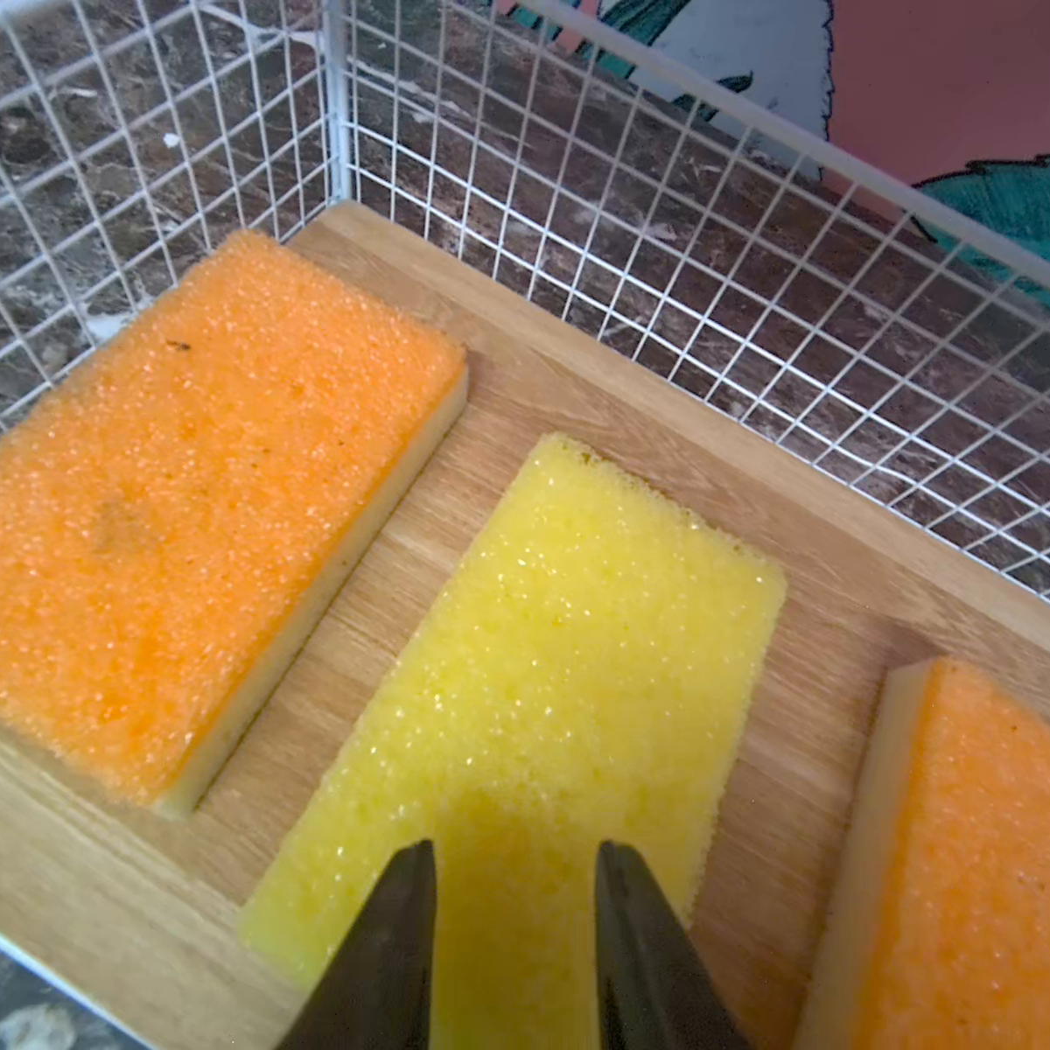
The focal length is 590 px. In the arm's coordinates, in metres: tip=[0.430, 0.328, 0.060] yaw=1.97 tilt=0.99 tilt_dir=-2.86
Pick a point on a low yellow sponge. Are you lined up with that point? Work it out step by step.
Low yellow sponge: at (549, 727)
Spot straight below the gripper: (492, 881)
Gap right in the image ≈ 0.010 m
Gap up in the image ≈ 0.025 m
Image right, in the arm's axes = (cos(yaw), sin(yaw)) = (cos(1.97), sin(1.97)) = (-0.389, 0.921)
Image up, in the arm's axes = (-sin(yaw), cos(yaw)) = (-0.921, -0.389)
Move = gap right · image right + gap up · image up = 0.010 · (-0.389, 0.921) + 0.025 · (-0.921, -0.389) = (-0.027, -0.001) m
Goal = tip + move = (0.430, 0.328) + (-0.027, -0.001) = (0.403, 0.327) m
Length of the move = √((-0.027)² + (-0.001)²) = 0.027 m
Lined up (within 0.02 m)? 0.027 ≥ 0.02, so no
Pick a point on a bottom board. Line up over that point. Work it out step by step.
Bottom board: at (111, 891)
Spot straight below the gripper: (492, 881)
Gap right in the image ≈ -0.069 m
Gap up in the image ≈ 0.000 m
Image right, in the arm's axes = (cos(yaw), sin(yaw)) = (cos(1.97), sin(1.97)) = (-0.389, 0.921)
Image up, in the arm's axes = (-sin(yaw), cos(yaw)) = (-0.921, -0.389)
Move = gap right · image right + gap up · image up = -0.069 · (-0.389, 0.921) + 0.000 · (-0.921, -0.389) = (0.027, -0.064) m
Goal = tip + move = (0.430, 0.328) + (0.027, -0.064) = (0.457, 0.264) m
Length of the move = √(0.027² + (-0.064)²) = 0.069 m
Lined up before the move (within 0.02 m)? 0.069 ≥ 0.02, so no
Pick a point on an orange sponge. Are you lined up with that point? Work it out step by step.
Orange sponge: at (105, 588)
Spot straight below the gripper: (492, 881)
Gap right in the image ≈ -0.075 m
Gap up in the image ≈ 0.047 m
Image right, in the arm's axes = (cos(yaw), sin(yaw)) = (cos(1.97), sin(1.97)) = (-0.389, 0.921)
Image up, in the arm's axes = (-sin(yaw), cos(yaw)) = (-0.921, -0.389)
Move = gap right · image right + gap up · image up = -0.075 · (-0.389, 0.921) + 0.047 · (-0.921, -0.389) = (-0.014, -0.087) m
Goal = tip + move = (0.430, 0.328) + (-0.014, -0.087) = (0.416, 0.241) m
Length of the move = √((-0.014)² + (-0.087)²) = 0.088 m
Lined up (within 0.02 m)? 0.088 ≥ 0.02, so no
